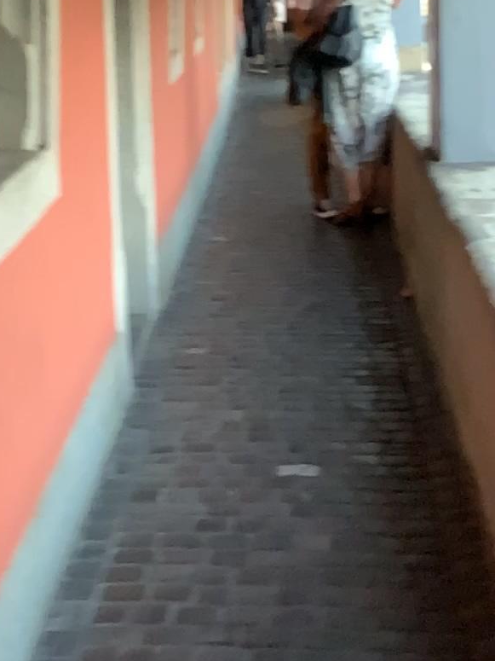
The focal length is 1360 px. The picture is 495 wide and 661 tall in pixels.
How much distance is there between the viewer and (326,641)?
2.83 m

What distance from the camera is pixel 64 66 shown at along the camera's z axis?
343 centimetres

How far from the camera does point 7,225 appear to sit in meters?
2.79

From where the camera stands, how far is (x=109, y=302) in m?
4.20

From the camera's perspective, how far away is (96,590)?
3.06m

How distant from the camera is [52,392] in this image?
3322 mm

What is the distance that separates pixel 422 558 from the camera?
125 inches

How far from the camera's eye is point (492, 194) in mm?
4260
